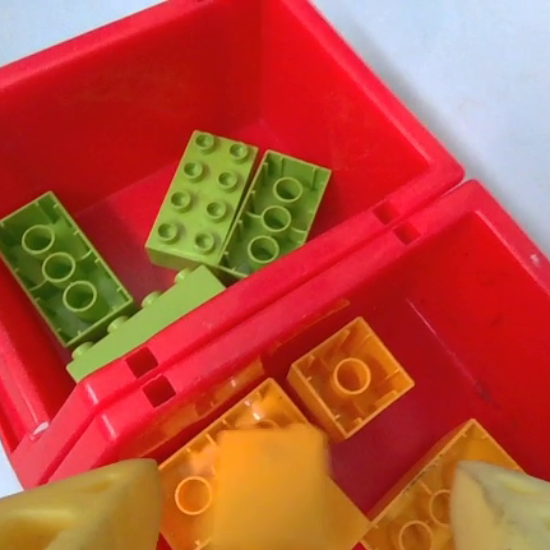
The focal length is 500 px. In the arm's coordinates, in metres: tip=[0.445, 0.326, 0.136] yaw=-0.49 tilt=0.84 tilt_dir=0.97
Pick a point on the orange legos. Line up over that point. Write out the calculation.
Orange legos: at (351, 377)
Spot straight below the gripper: (283, 490)
Error right in the image: about 0.026 m
Error up in the image: about 0.040 m
Image right, in the arm's axes = (cos(yaw), sin(yaw)) = (cos(-0.49), sin(-0.49)) = (0.882, -0.471)
Image up, in the arm's axes = (-sin(yaw), cos(yaw)) = (0.471, 0.882)
Move = error right * image right + error up * image up = 0.026 * (0.882, -0.471) + 0.040 * (0.471, 0.882) = (0.042, 0.023) m
Target = tip + move = (0.445, 0.326) + (0.042, 0.023) = (0.487, 0.349) m
Distance to move = sqrt(0.042^2 + 0.023^2) = 0.048 m
Lined up before the move (within 0.02 m)? 0.048 >= 0.02, so no
